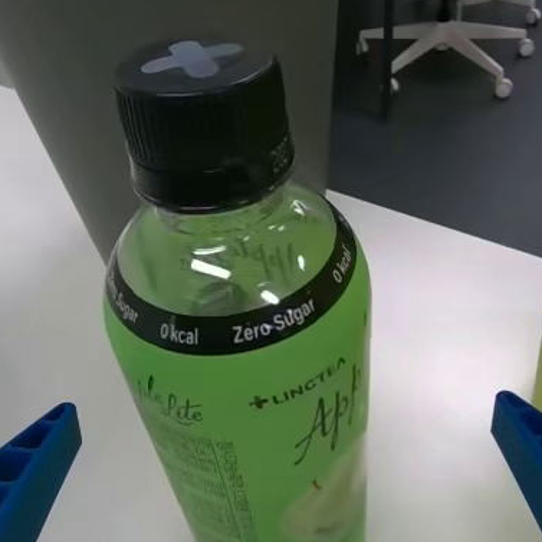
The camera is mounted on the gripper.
[INFO] object width the black cap at pixel 197,125 (millimeters): 29
[INFO] d(the black cap at pixel 197,125, the bottle at pixel 237,321) (millimeters): 37
[INFO] the bottle at pixel 237,321 depth value (millimeters): 107
[INFO] the black cap at pixel 197,125 z-depth (millimeters): 92
